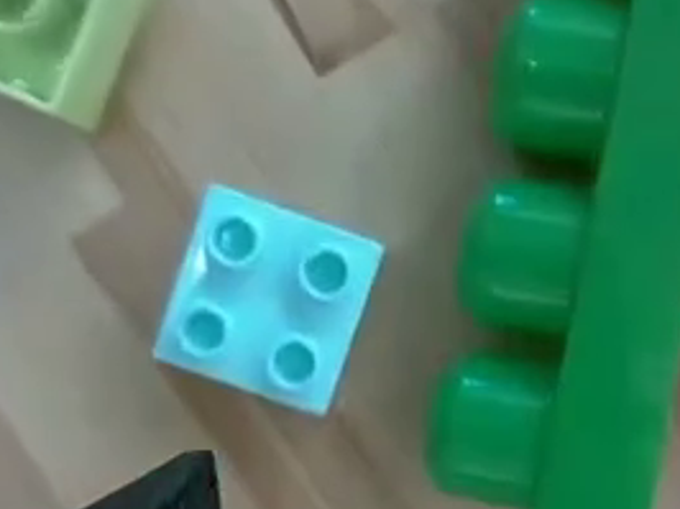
To decrease the gap between the green bar and the pale blue block at [267, 300] by moving only the green bar, do I sweep it left or right in the image?
[A] right
[B] left
[B]
Sweeping the green bar away from the pale blue block at [267, 300] means moving it which way in the image, left or right?
[A] right
[B] left
[A]
In a NumPy image array indexed as img[row, col] with row 0 at the top, is the row index of the pale blue block at [267, 300] larger than that of the green bar?
[A] no
[B] yes
[B]
If objects were handed over in order from the top of the image to the bottom, which of the pale blue block at [267, 300] or the green bar would be handed over first?
[A] the pale blue block
[B] the green bar
[B]
